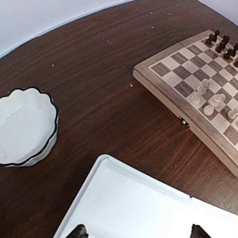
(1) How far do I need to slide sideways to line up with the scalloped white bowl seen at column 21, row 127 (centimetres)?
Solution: Maybe 20.6 cm left.
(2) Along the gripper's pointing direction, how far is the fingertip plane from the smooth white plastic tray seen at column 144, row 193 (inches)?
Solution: 6.1 in ahead.
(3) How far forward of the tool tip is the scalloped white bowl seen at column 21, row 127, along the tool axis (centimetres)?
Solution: The scalloped white bowl seen at column 21, row 127: 20.9 cm.
